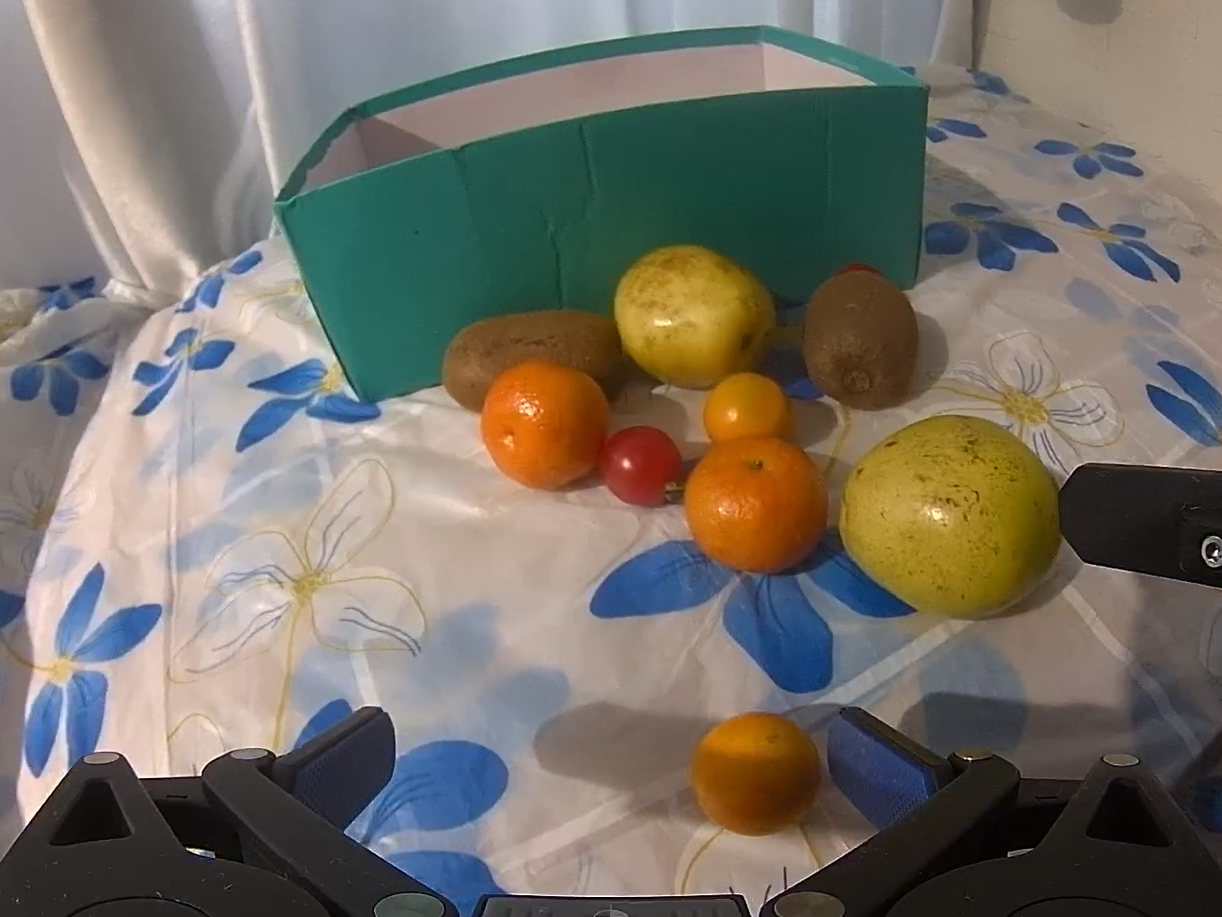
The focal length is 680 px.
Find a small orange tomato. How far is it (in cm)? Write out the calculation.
Location: (744, 406)
Edge pixels: (704, 409), (789, 403)
Apparent span = sqrt((789 - 704)**2 + (409 - 403)**2) = 85 px
Physical span ~ 3.0 cm
Depth = focal length * physical span / apparent span = 680 * 3.0 / 85 = 24.0 cm
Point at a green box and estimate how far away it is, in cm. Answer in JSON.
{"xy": [497, 189], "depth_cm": 23.3}
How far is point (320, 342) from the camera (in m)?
0.34
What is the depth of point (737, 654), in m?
0.19
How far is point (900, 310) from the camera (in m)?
0.24
